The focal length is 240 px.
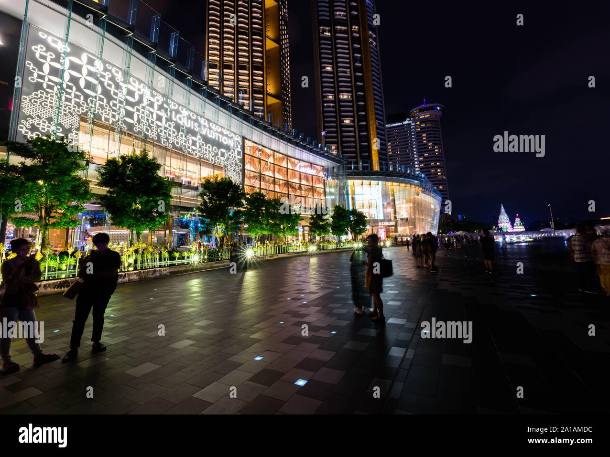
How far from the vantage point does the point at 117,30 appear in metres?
20.4

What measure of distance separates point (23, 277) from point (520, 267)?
53.2 feet

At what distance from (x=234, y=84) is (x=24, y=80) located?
67.6 metres

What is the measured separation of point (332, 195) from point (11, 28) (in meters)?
45.7

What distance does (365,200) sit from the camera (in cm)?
6239

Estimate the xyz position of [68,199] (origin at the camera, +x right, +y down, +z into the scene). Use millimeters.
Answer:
(-9970, -1239, 10177)

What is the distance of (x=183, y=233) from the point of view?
2726cm

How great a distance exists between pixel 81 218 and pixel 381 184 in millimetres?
58013

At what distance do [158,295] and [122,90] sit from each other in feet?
72.8

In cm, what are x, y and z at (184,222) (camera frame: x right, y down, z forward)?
(-1348, -72, 2695)

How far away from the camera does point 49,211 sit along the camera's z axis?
10093mm

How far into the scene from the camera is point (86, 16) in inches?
733

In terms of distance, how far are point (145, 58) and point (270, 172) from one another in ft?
68.7

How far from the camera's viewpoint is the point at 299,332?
15.2ft

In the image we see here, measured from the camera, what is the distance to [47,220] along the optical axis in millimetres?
10149

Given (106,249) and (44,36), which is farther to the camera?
(44,36)

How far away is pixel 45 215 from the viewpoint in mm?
10015

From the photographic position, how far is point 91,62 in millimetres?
19430

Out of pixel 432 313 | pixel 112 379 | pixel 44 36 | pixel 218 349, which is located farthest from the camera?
pixel 44 36

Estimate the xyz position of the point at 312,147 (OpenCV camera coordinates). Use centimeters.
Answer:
(149, -1592, 4695)

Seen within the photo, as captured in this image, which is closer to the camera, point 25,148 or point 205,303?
point 205,303

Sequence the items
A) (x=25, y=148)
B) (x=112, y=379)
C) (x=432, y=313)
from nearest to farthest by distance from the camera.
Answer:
(x=112, y=379), (x=432, y=313), (x=25, y=148)
